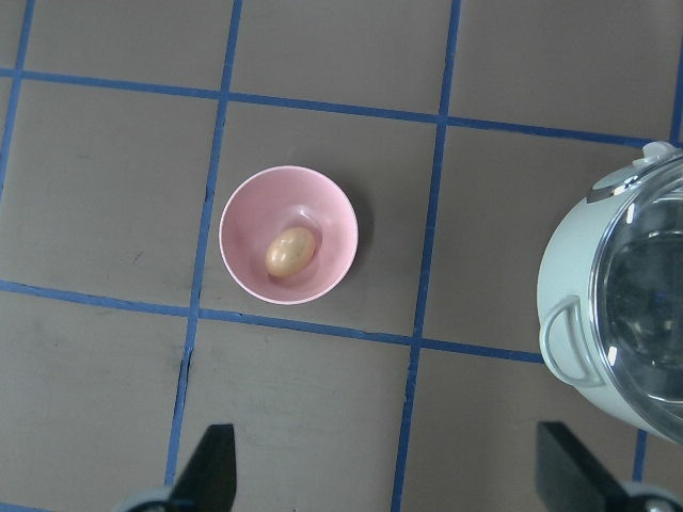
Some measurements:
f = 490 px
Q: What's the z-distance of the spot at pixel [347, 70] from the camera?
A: 53.7 cm.
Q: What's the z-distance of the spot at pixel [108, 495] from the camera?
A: 52.8 cm.
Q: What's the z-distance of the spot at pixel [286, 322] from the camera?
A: 52.8 cm.
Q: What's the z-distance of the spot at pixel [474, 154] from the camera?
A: 52.6 cm.
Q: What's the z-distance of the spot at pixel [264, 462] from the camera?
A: 52.2 cm.
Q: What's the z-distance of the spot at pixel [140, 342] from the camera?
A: 53.4 cm.
